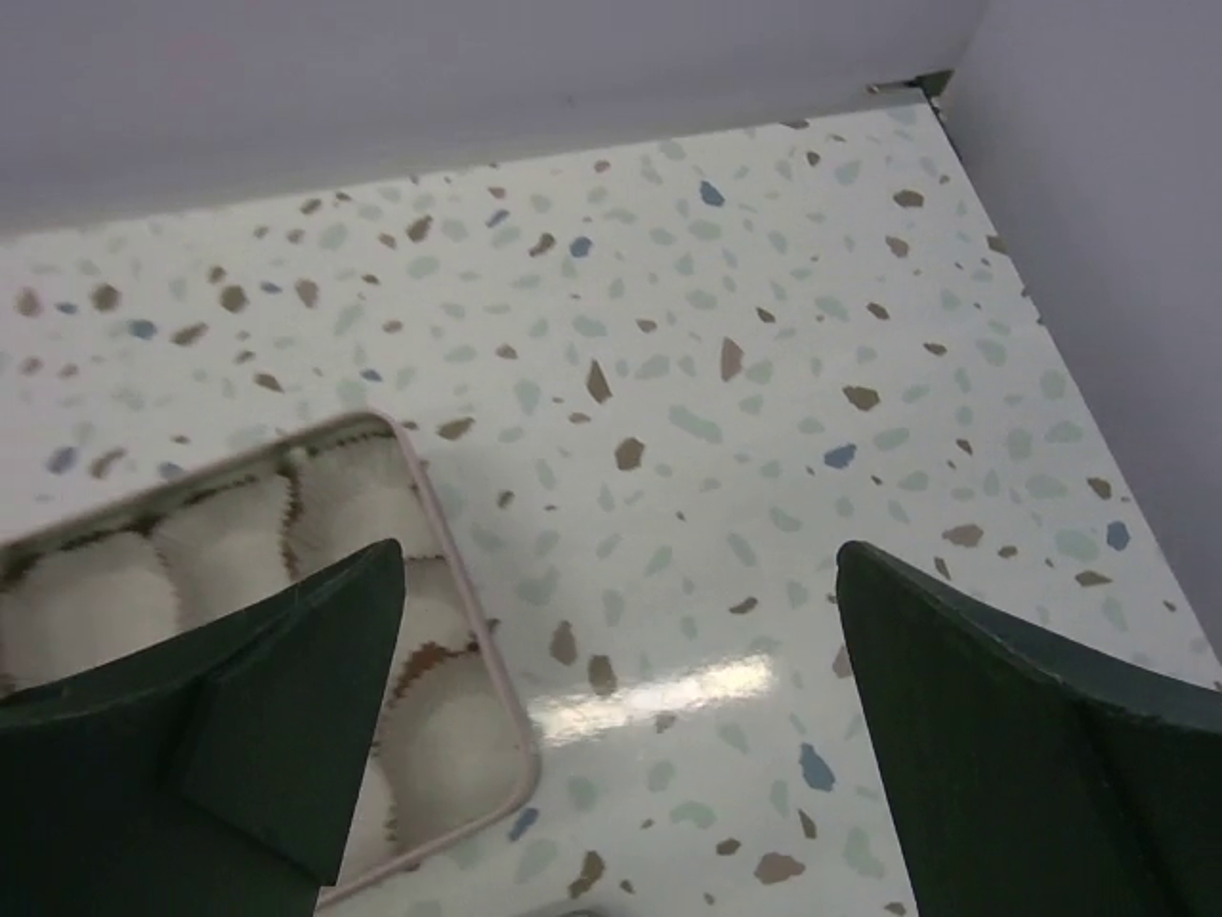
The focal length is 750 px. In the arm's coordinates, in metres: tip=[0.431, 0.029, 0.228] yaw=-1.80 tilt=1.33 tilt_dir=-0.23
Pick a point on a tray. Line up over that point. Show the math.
Tray: pixel (201, 545)
Spot straight below the gripper: (623, 714)
Offset right in the picture ≈ -0.186 m
Offset up in the picture ≈ 0.066 m
Picture right, in the arm's axes = (cos(yaw), sin(yaw)) = (cos(-1.80), sin(-1.80)) = (-0.227, -0.974)
Picture up, in the arm's axes = (-sin(yaw), cos(yaw)) = (0.974, -0.227)
Move = offset right · picture right + offset up · picture up = -0.186 · (-0.227, -0.974) + 0.066 · (0.974, -0.227) = (0.107, 0.166) m
New position = tip + move = (0.431, 0.029) + (0.107, 0.166) = (0.538, 0.195) m
Distance to move = √(0.107² + 0.166²) = 0.197 m
Lined up before the move (within 0.02 m)? 0.197 ≥ 0.02, so no
